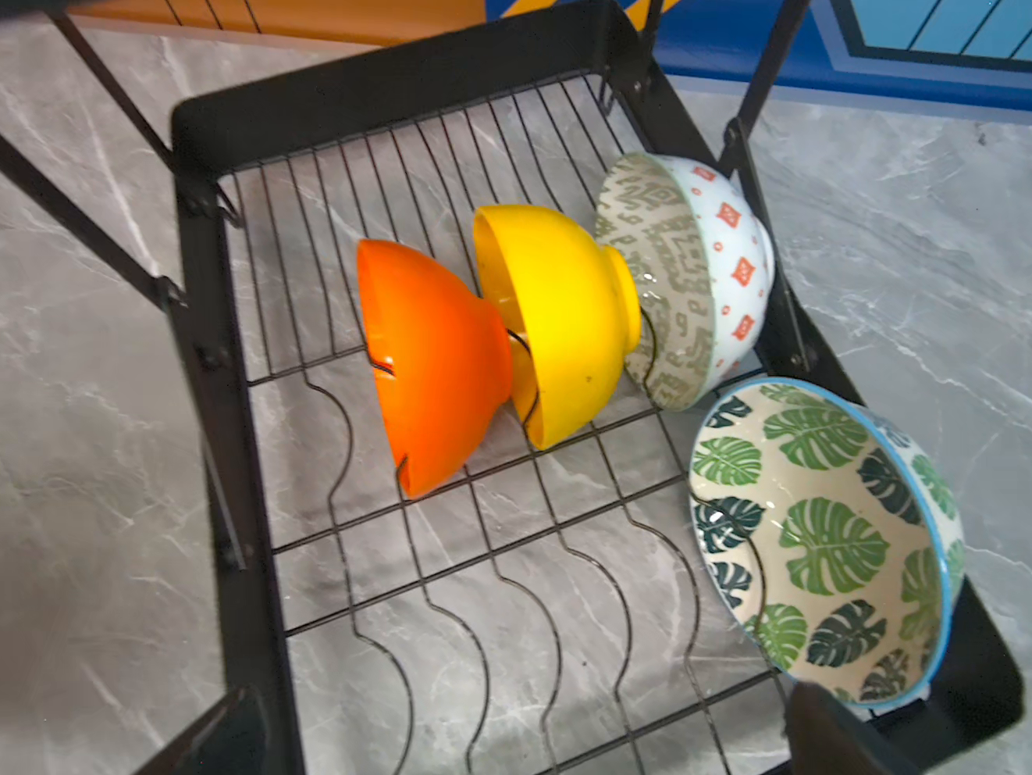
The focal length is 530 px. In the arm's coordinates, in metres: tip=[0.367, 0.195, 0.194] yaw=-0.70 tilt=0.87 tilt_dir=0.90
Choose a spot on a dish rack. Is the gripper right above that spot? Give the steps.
Dish rack: at (409, 78)
Going straight down, the gripper lands at: (539, 677)
Gap right in the picture ~ -0.084 m
Gap up in the picture ~ 0.328 m
Picture right, in the arm's axes = (cos(yaw), sin(yaw)) = (cos(-0.70), sin(-0.70)) = (0.765, -0.644)
Picture up, in the arm's axes = (-sin(yaw), cos(yaw)) = (0.644, 0.765)
Move = gap right * picture right + gap up * picture up = -0.084 * (0.765, -0.644) + 0.328 * (0.644, 0.765) = (0.147, 0.305) m
New position = tip + move = (0.367, 0.195) + (0.147, 0.305) = (0.514, 0.500) m
Distance to move = sqrt(0.147**2 + 0.305**2) = 0.339 m
Lined up (within 0.02 m)? 0.339 >= 0.02, so no
